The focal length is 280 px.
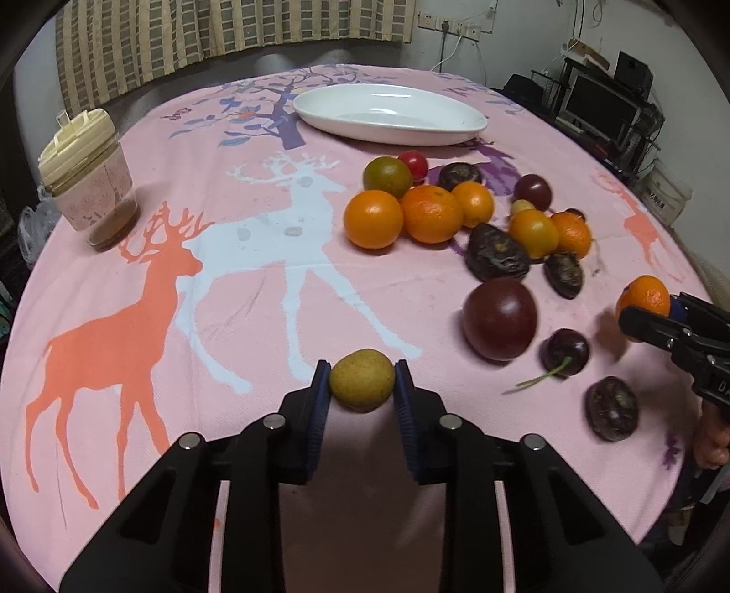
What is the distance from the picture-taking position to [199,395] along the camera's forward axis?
0.384 ft

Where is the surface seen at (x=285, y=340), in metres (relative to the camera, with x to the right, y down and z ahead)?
(-0.038, 0.020, 0.139)

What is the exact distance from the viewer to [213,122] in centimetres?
32.2

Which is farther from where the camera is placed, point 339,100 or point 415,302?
point 339,100

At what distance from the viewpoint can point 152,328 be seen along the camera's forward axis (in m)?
0.14

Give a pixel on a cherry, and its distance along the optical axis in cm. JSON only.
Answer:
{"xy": [564, 351], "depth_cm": 12.4}

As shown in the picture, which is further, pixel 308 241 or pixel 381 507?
pixel 308 241

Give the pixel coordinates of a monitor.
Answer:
(597, 106)

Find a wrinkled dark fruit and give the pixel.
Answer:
(611, 408)

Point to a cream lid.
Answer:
(79, 148)

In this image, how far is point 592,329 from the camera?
0.487 ft

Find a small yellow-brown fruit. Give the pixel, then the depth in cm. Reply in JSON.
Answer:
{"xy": [362, 380], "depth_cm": 10.7}

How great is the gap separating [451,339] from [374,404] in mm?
58

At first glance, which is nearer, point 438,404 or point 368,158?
point 438,404

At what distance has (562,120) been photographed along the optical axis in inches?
32.40

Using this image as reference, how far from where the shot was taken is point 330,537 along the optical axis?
0.09 metres

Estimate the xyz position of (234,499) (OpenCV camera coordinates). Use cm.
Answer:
(-2.9, 4.5, 4.7)

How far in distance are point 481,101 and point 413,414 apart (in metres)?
0.67

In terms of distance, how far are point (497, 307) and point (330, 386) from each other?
0.08m

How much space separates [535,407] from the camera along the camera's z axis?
0.12 m

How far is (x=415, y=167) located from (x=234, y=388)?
21.3 cm

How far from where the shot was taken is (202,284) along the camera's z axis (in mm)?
155

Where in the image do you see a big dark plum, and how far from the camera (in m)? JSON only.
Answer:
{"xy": [499, 319], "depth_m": 0.117}
